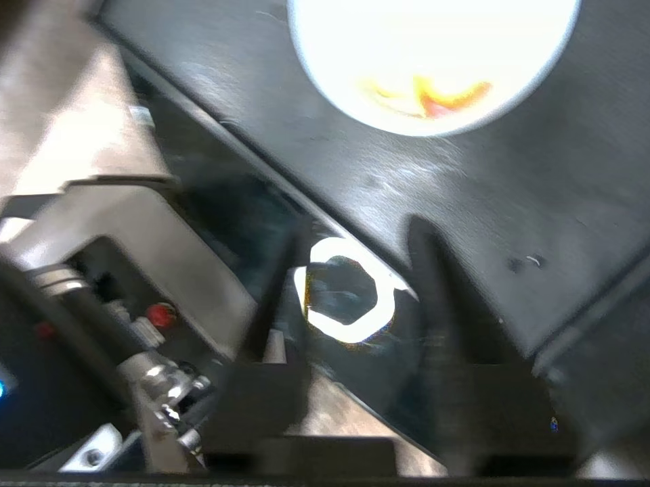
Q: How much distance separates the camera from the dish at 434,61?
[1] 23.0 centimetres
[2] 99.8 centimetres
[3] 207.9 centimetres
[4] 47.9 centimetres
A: 1
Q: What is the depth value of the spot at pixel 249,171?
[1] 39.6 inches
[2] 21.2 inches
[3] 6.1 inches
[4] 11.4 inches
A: 4
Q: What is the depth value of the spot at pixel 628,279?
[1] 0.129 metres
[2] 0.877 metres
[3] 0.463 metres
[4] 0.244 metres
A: 4
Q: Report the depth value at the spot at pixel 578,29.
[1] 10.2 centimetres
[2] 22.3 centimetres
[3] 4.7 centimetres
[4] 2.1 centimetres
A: 2
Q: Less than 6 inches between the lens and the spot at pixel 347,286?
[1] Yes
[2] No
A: 2
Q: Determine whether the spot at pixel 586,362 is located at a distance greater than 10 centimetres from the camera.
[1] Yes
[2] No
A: 1
